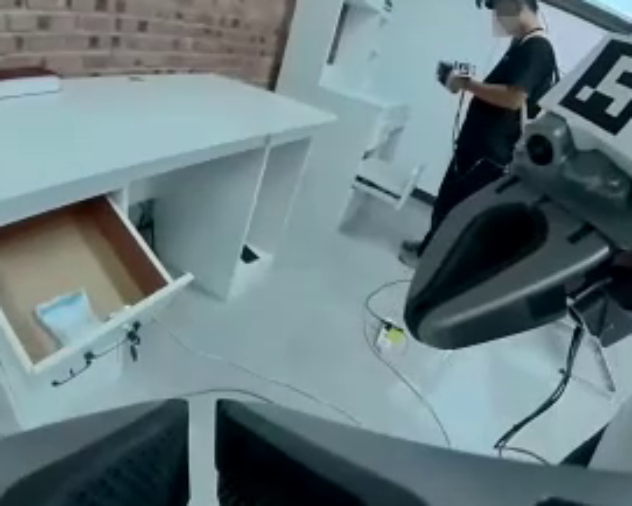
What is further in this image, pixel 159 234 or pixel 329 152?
pixel 329 152

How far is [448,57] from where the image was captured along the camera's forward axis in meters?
2.951

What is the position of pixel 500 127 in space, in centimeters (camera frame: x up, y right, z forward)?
(62.3, 97.3, 175.7)

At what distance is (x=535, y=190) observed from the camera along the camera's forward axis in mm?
202

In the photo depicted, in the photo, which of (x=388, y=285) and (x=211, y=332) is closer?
(x=211, y=332)

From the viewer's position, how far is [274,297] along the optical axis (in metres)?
1.633

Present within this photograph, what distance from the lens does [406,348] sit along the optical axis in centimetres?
166.3

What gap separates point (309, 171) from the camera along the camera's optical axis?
7.249ft

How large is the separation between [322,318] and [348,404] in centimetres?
44.3

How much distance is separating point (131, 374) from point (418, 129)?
3.174 meters

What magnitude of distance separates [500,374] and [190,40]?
7.073 feet

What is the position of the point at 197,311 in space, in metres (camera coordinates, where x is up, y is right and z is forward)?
(-0.248, -0.481, 1.389)

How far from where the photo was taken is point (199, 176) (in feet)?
4.217

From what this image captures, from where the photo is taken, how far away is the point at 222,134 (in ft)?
2.706

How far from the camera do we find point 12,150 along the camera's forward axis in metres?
0.449

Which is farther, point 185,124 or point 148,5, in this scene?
point 148,5

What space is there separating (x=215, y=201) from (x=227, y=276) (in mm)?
322
